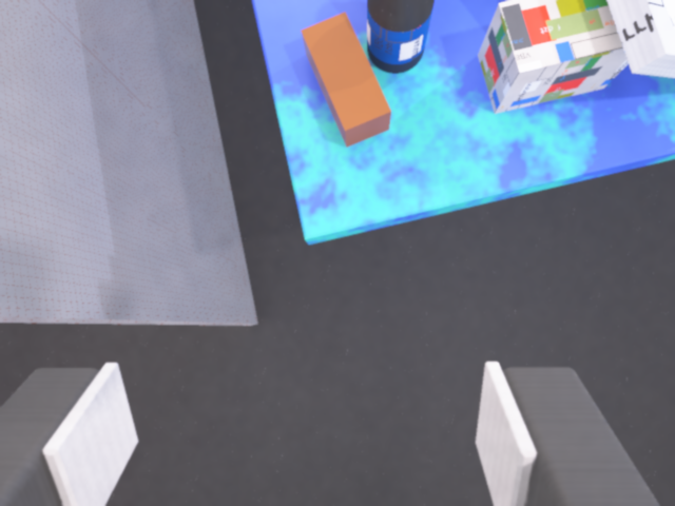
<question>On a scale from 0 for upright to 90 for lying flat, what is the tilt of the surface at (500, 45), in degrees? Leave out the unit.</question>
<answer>0</answer>
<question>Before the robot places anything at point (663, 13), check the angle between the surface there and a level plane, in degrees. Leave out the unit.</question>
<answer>31</answer>
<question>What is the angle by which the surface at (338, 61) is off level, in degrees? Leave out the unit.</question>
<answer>0</answer>
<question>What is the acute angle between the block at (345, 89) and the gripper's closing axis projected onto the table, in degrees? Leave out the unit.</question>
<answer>68</answer>
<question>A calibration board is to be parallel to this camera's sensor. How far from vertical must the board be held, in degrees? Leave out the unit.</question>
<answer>81</answer>
